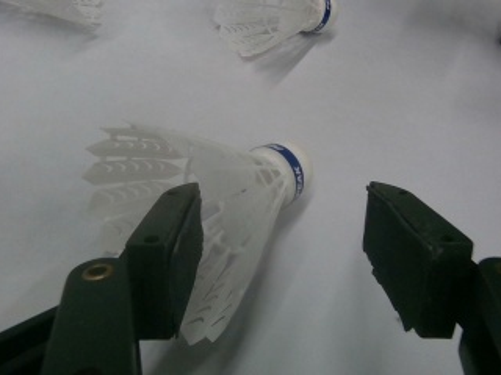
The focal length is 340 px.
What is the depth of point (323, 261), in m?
0.137
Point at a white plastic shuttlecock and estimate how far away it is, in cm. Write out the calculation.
Location: (259, 22)
Opposite edges: (219, 28), (326, 28)
Apparent span = 326 - 219 = 107 px
Physical span: about 7.2 cm
Depth = focal length * physical span / apparent span = 340 * 7.2 / 107 = 22.9 cm
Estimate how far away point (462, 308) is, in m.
0.070
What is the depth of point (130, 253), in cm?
6.7
